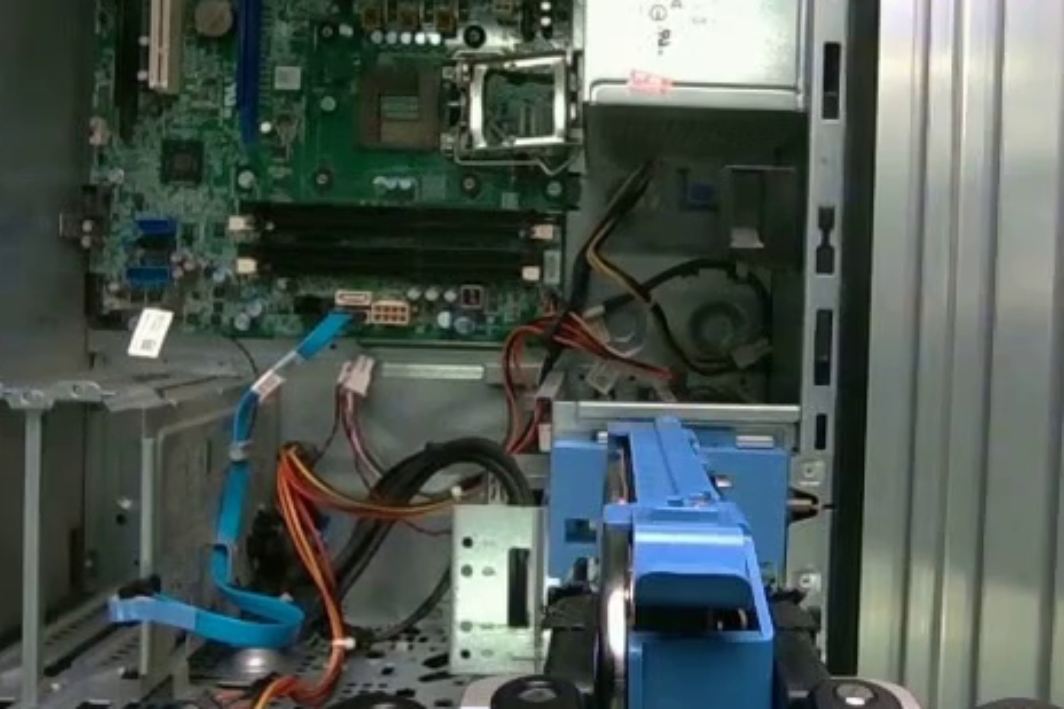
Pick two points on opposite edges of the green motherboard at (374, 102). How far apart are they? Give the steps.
True size ≈ 23.6 cm
Edges: (95, 92), (560, 110)
Size in pixels = √((560 − 95)² + (110 − 92)²) = 465 px
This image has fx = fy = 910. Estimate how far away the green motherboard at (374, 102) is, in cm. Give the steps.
Depth = focal length × true size ÷ size in pixels = 910 × 23.6 ÷ 465 = 46.2 cm
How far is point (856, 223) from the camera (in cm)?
30.9
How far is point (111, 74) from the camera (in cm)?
45.6
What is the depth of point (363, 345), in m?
0.465
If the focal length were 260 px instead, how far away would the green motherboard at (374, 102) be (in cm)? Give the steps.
Depth = focal length × true size ÷ size in pixels = 260 × 23.6 ÷ 465 = 13.2 cm
